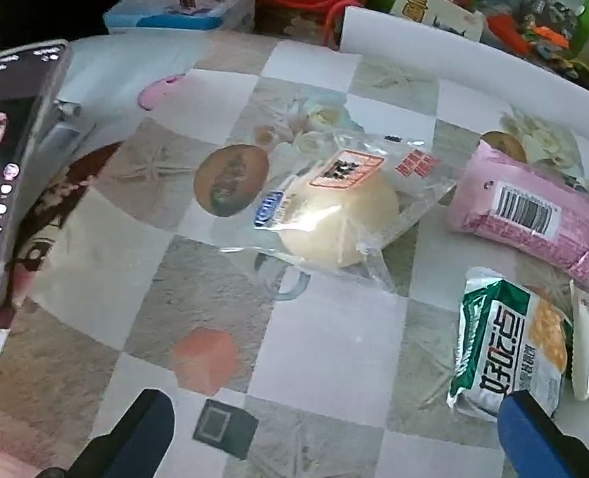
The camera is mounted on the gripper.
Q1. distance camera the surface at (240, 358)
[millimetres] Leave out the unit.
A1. 173

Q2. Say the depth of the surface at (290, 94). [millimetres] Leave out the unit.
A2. 262

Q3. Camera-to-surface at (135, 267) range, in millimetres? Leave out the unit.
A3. 192

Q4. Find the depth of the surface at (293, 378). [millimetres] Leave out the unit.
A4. 169

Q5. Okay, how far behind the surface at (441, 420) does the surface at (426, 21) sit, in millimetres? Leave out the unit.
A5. 206

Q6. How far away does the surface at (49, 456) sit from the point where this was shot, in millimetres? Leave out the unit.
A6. 134

